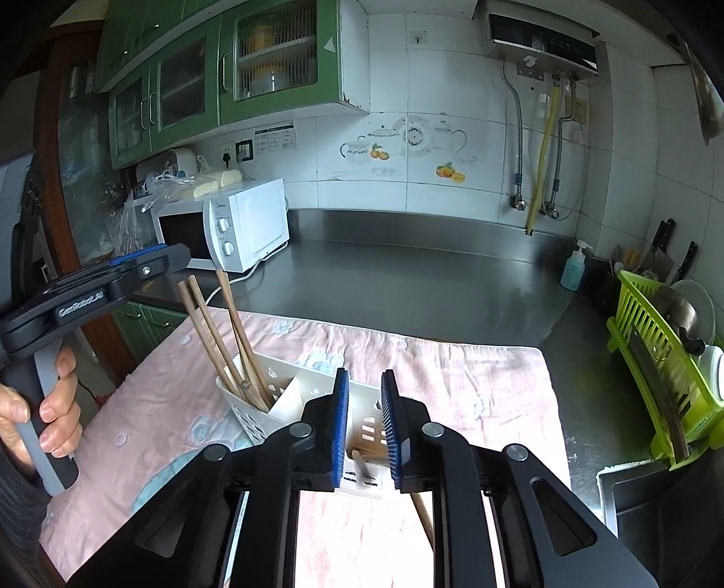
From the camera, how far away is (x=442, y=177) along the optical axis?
830 millimetres

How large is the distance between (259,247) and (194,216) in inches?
9.50

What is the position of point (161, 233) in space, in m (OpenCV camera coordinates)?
(-0.730, -0.272, 0.802)

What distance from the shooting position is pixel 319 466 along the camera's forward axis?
0.067 meters

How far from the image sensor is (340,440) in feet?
0.260

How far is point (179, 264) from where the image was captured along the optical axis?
6.32 inches

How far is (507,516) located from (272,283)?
762 mm

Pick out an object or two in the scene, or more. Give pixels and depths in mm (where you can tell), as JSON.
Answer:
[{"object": "white microwave", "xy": [240, 225], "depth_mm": 723}, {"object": "pale slotted utensil caddy", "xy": [253, 420], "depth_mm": 247}, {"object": "pink quilted cloth", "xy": [475, 384], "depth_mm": 415}, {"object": "green dish rack", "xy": [678, 372]}, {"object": "wooden stick", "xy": [361, 462], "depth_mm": 216}]

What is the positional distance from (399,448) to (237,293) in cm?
72.4

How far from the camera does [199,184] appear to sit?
0.753 meters

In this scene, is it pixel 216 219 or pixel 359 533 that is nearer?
pixel 359 533

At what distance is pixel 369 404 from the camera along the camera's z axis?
0.256 metres

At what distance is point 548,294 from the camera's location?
2.248 ft

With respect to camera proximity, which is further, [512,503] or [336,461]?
[336,461]

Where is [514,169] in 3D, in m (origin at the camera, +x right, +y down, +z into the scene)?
(0.509, -0.459, 0.738)

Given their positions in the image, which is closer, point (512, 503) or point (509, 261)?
point (512, 503)

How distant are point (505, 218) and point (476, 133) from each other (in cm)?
30.9

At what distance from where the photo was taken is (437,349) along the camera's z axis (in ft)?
1.596
